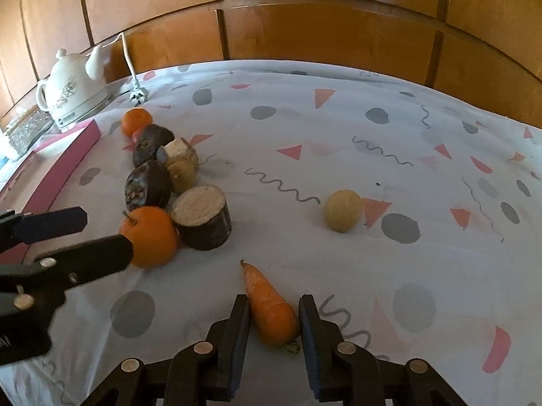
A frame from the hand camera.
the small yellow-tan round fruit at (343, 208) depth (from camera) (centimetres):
15
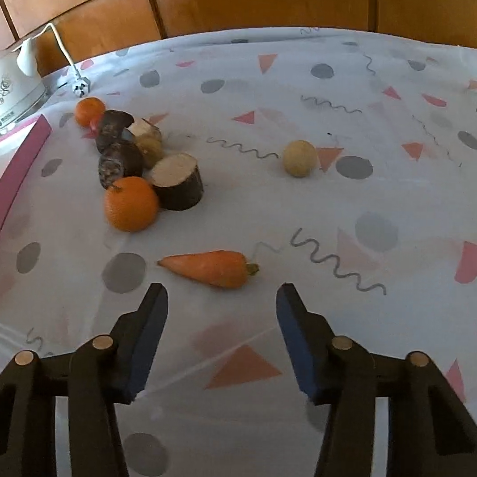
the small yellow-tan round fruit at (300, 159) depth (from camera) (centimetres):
19
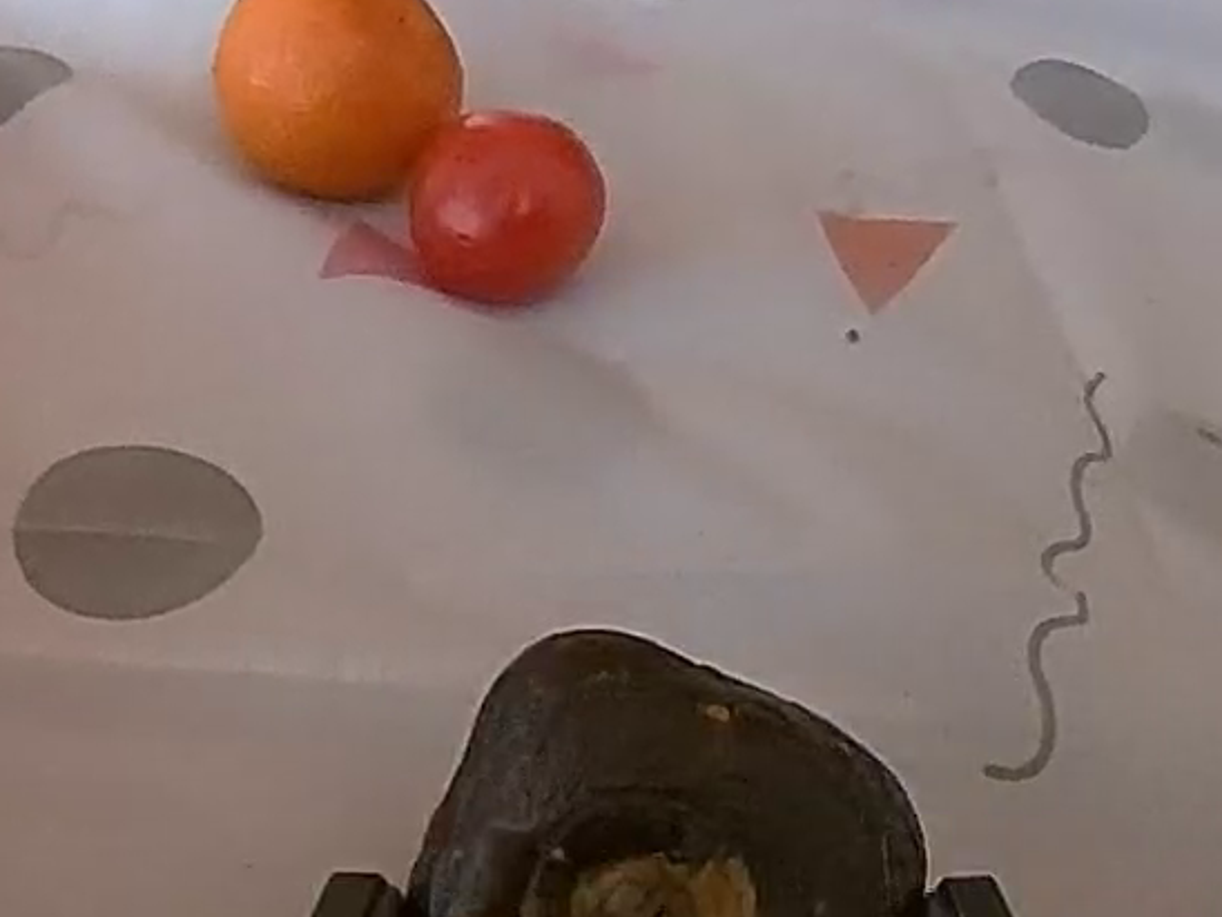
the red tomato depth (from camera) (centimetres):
19
